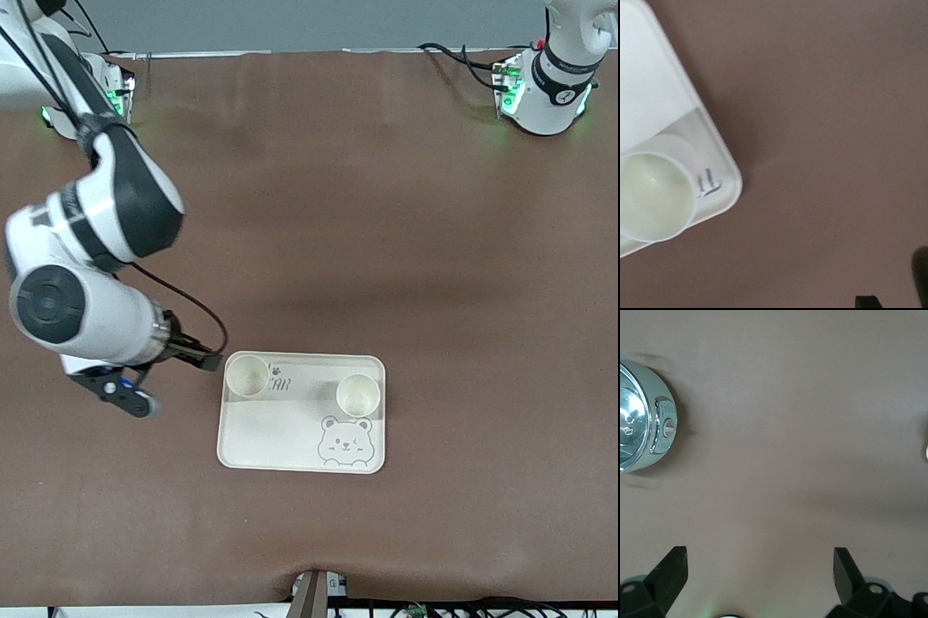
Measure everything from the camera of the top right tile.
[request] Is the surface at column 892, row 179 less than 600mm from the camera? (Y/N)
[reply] Y
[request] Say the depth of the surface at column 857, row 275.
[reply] About 444mm
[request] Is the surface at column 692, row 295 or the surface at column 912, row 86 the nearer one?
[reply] The surface at column 912, row 86
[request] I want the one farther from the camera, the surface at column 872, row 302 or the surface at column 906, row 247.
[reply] The surface at column 906, row 247
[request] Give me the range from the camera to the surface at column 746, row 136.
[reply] About 391mm
